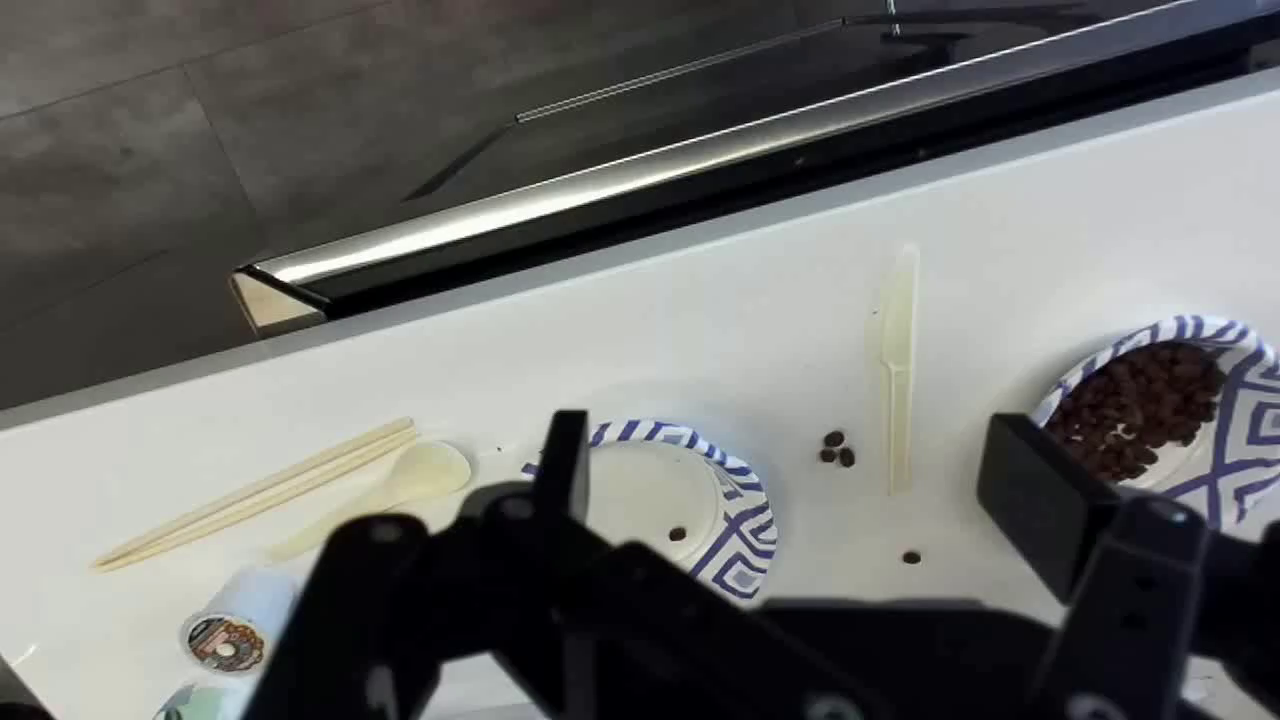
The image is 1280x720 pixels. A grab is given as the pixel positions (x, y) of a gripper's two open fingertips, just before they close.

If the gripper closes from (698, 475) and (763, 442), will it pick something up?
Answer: Yes

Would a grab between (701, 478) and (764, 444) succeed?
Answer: Yes

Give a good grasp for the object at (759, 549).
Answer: [[696, 476], [767, 442]]

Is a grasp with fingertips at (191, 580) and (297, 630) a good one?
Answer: Yes

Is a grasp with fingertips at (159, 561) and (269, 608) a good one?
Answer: No

